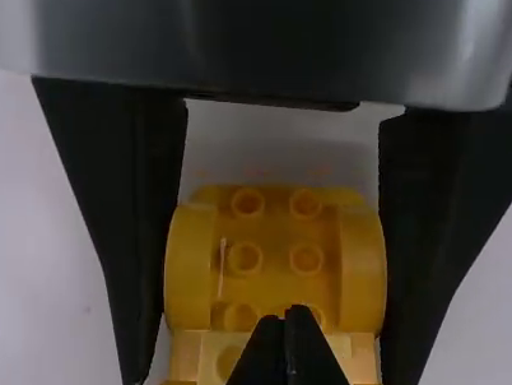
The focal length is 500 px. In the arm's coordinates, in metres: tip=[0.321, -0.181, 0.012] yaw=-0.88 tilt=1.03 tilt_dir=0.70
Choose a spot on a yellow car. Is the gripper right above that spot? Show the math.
Yellow car: pixel (273, 258)
Going straight down, the gripper lands at: (288, 383)
Offset right in the picture: about -0.003 m
Offset up in the picture: about 0.023 m
Picture right, in the arm's axes = (cos(yaw), sin(yaw)) = (cos(-0.88), sin(-0.88)) = (0.637, -0.771)
Picture up, in the arm's axes = (-sin(yaw), cos(yaw)) = (0.771, 0.637)
Move = offset right * picture right + offset up * picture up = -0.003 * (0.637, -0.771) + 0.023 * (0.771, 0.637) = (0.016, 0.017) m
Goal = tip + move = (0.321, -0.181) + (0.016, 0.017) = (0.337, -0.164) m
Length of the move = sqrt(0.016^2 + 0.017^2) = 0.023 m
Lined up (within 0.02 m)? 0.023 >= 0.02, so no
